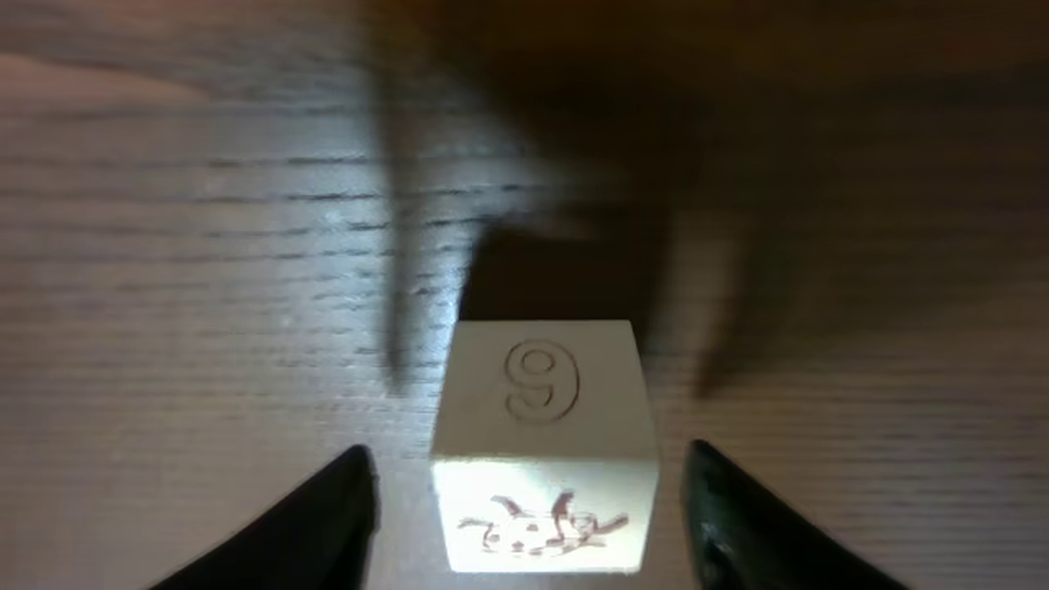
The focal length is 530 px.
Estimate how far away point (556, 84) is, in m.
0.072
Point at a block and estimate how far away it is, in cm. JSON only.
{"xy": [544, 456], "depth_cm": 6.9}
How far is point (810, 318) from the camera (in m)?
0.093
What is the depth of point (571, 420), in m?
0.074
